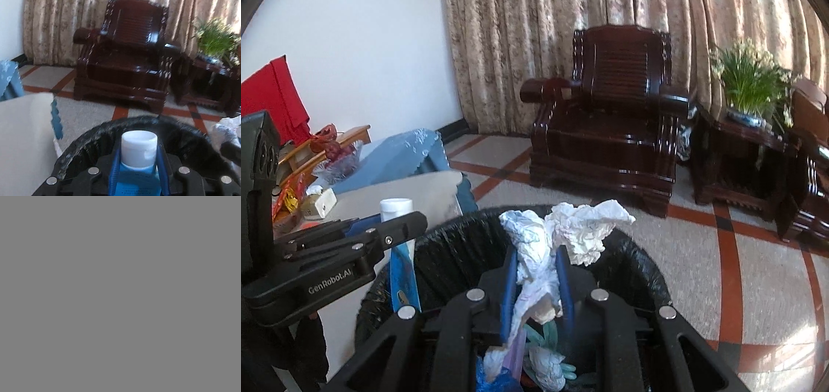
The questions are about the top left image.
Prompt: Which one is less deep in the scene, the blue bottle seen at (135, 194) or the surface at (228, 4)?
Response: The blue bottle seen at (135, 194)

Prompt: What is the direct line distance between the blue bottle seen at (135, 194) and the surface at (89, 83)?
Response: 1.087 m

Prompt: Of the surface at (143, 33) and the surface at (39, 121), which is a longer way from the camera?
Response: The surface at (143, 33)

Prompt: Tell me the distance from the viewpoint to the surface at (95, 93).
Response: 1.154 m

